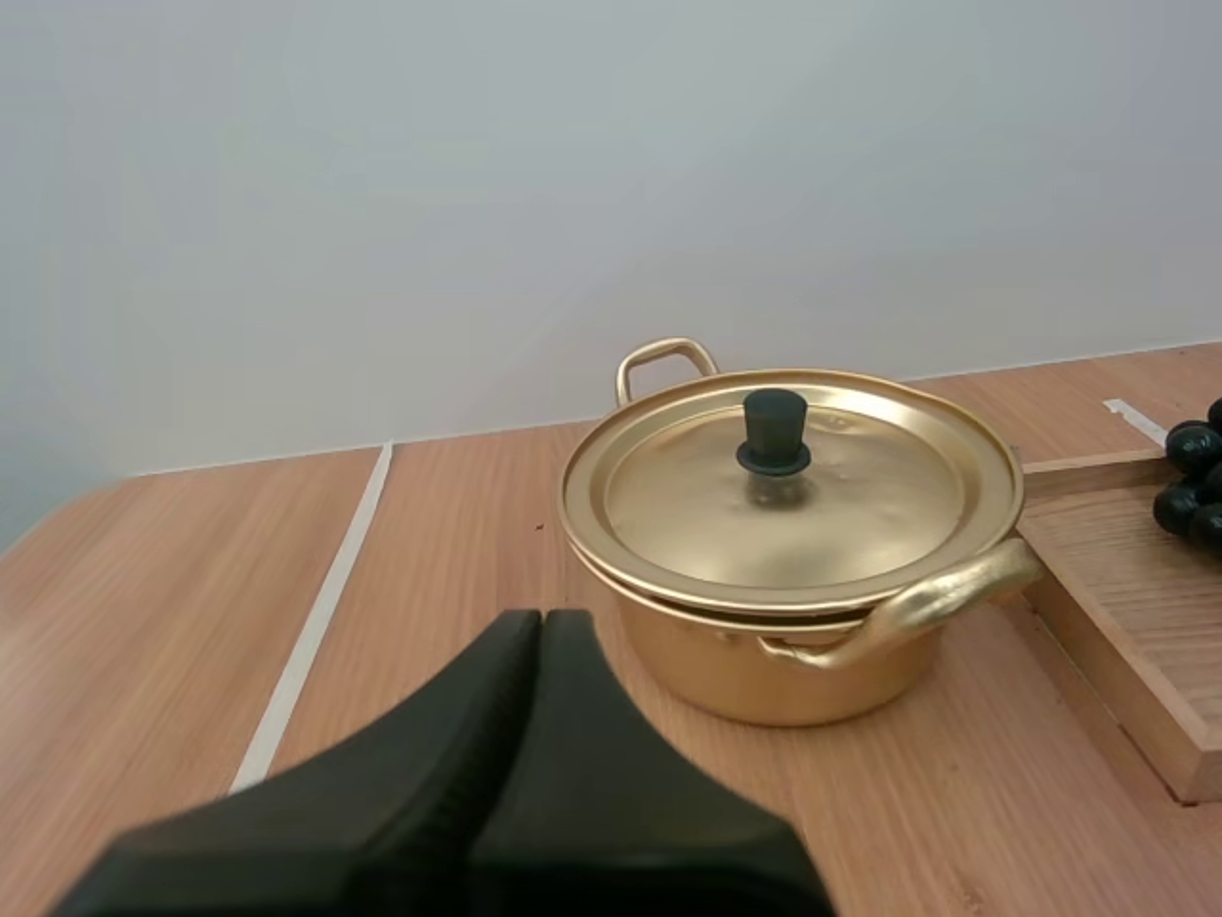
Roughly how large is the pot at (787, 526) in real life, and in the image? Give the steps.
True size ≈ 15.6 cm
Opposite edges: (560, 498), (1007, 590)
Apparent size = sqrt((1007 - 560)^2 + (590 - 498)^2) = 456 px
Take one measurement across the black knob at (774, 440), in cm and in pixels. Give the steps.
True size ≈ 3.3 cm
Opposite edges: (774, 388), (774, 476)
Apparent size = 476 - 388 = 88 px
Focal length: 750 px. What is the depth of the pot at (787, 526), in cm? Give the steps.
Distance = focal length * true size / apparent size = 750 * 15.6 / 456 = 25.7 cm
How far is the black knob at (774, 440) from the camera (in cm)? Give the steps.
Distance = focal length * true size / apparent size = 750 * 3.3 / 88 = 28.1 cm
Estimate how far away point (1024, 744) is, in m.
0.254
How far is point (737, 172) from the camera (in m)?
0.428
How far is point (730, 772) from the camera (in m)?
0.258
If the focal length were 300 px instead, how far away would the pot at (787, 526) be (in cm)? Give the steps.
Distance = focal length * true size / apparent size = 300 * 15.6 / 456 = 10.3 cm
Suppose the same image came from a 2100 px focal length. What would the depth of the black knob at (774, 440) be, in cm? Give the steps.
Distance = focal length * true size / apparent size = 2100 * 3.3 / 88 = 78.8 cm
